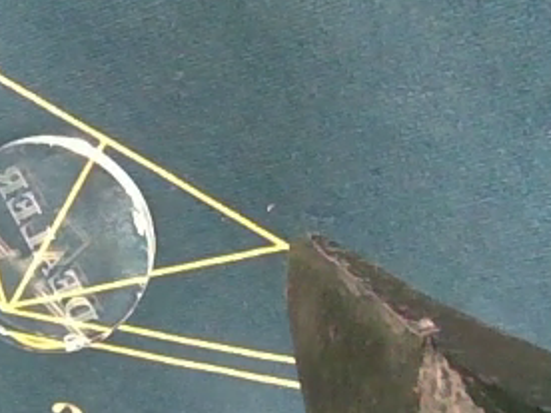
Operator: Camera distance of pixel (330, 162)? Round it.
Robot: 24 cm
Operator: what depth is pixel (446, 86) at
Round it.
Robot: 23 cm
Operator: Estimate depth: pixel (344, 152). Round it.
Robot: 24 cm
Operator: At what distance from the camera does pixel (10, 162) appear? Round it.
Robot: 24 cm
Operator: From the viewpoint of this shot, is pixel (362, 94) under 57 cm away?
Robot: Yes
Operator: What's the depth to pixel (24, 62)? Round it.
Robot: 24 cm
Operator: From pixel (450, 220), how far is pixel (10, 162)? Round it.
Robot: 12 cm
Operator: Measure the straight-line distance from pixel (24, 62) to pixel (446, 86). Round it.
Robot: 11 cm
